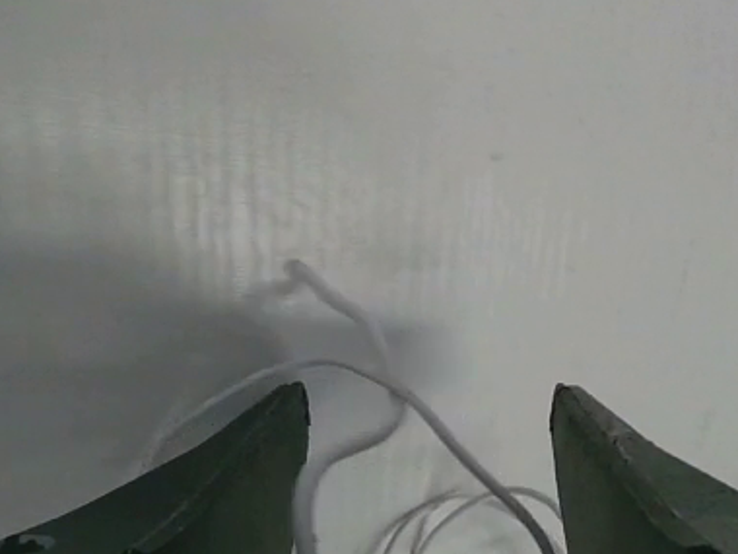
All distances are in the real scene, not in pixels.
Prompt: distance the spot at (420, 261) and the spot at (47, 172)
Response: approx 7.2 centimetres

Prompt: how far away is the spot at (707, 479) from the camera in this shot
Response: That's 9.2 centimetres.

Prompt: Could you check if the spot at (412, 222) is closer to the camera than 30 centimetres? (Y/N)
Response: Y

